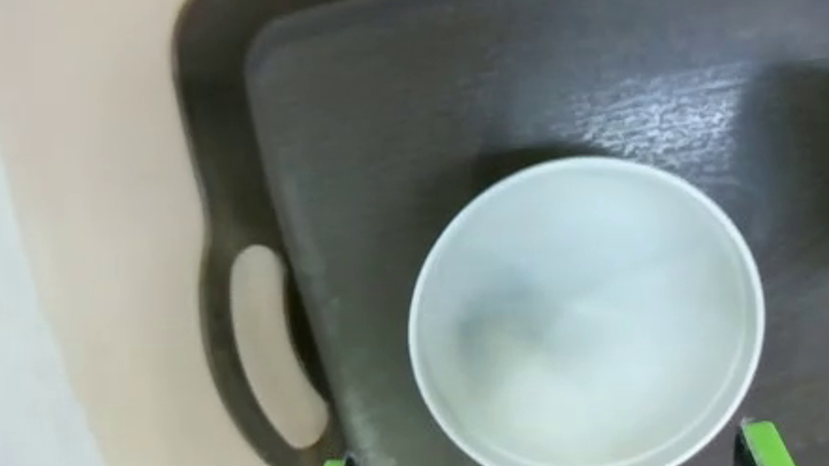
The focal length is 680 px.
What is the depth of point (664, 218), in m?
0.244
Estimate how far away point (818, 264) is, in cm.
27.9
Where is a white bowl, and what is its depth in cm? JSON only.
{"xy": [587, 314], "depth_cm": 25.5}
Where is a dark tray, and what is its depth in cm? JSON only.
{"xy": [717, 25], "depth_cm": 25.8}
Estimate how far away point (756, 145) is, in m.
0.268
